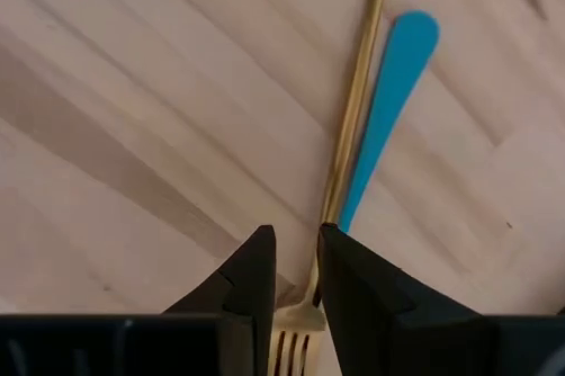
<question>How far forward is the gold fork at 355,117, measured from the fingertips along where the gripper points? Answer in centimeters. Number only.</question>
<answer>6.7</answer>
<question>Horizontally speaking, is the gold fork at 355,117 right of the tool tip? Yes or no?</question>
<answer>Yes.</answer>
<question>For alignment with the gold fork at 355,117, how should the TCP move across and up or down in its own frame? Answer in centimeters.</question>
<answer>right by 2.9, up by 2.3</answer>
